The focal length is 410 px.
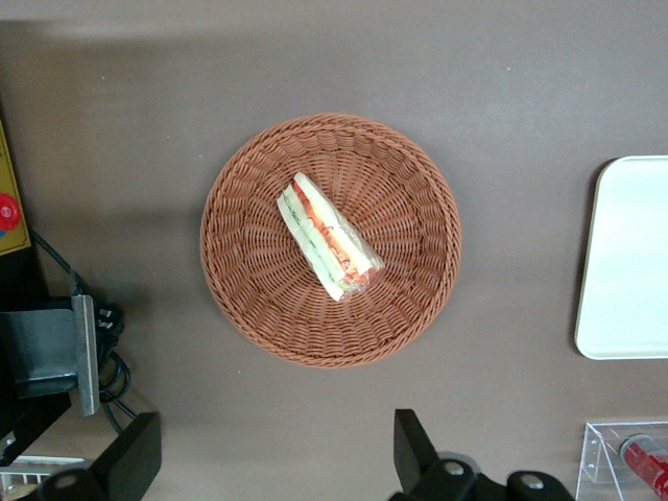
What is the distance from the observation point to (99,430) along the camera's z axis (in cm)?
58.0

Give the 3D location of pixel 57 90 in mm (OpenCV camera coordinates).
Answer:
(-322, -191, 465)

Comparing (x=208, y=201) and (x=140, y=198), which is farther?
(x=140, y=198)

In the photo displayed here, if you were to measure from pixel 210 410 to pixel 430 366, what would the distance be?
0.31 meters

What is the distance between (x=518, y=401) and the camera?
56.3 centimetres

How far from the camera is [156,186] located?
492 mm

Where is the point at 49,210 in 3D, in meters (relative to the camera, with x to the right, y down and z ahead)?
(-0.357, -0.056, 0.499)

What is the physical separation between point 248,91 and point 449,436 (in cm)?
53.2

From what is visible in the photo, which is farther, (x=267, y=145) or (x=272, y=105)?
(x=272, y=105)

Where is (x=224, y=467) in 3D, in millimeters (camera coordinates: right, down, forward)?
(-165, 311, 592)

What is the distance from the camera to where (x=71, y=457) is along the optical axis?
0.59 metres

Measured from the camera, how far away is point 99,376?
0.55 m

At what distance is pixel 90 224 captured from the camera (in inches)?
19.82

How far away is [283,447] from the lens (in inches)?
22.97

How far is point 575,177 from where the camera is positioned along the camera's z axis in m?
0.49

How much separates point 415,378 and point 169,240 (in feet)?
1.22

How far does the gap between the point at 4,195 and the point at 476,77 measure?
55.1 cm

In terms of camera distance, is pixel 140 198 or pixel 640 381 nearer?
pixel 140 198

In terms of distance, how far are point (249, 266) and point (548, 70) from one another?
1.370 ft

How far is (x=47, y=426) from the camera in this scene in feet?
1.63

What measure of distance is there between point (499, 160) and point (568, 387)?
331 mm

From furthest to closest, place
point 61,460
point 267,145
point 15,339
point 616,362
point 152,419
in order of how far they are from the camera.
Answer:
point 61,460
point 616,362
point 15,339
point 267,145
point 152,419

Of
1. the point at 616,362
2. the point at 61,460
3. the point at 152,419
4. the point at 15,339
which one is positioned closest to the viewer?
the point at 152,419
